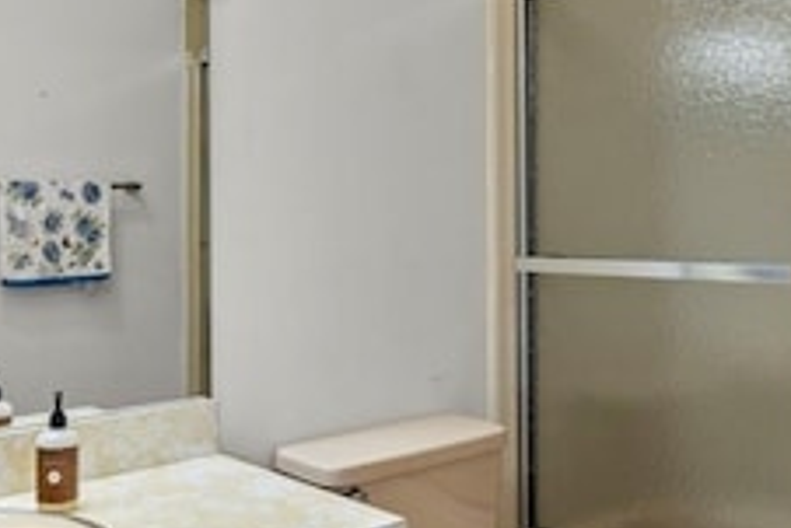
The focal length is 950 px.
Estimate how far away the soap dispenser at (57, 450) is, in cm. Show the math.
Endpoints: (57, 390), (57, 511)
Physical span ≈ 21.2 cm
Span in the image = 511 - 390 = 121 px
Distance from the camera = focal length × physical span / span in the image = 950 × 21.2 / 121 = 166.4 cm
